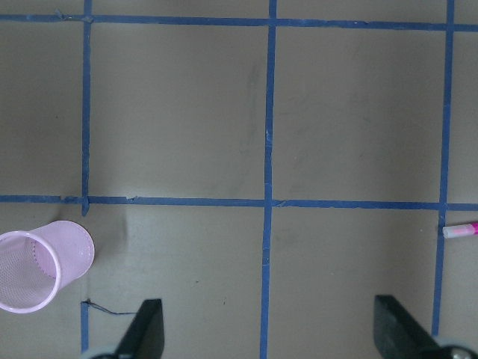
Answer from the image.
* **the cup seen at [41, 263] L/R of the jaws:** Left.
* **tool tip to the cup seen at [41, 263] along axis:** 11.6 inches.
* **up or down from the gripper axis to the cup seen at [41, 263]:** Down.
